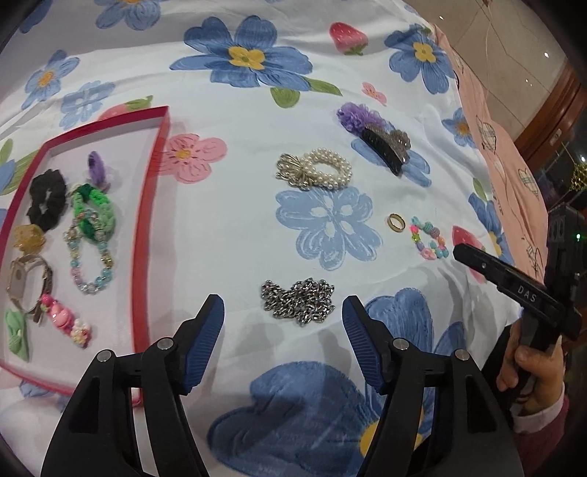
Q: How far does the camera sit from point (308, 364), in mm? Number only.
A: 122
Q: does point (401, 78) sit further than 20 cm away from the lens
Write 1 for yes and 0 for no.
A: 1
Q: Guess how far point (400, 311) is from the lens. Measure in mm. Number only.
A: 155
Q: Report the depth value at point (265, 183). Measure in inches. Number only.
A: 8.5
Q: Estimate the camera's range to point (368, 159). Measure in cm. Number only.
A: 28.3
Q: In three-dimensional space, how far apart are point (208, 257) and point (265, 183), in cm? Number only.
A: 9.3
